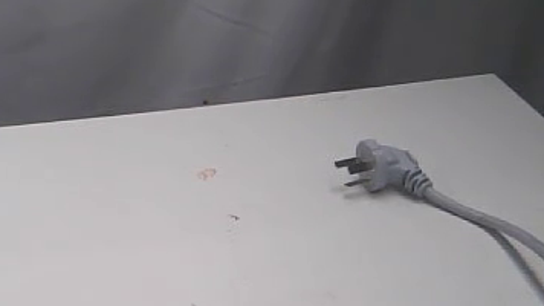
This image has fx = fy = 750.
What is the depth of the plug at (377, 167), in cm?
49.4
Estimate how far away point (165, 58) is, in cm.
94.1
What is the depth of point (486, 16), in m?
0.938
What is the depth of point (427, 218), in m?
0.493
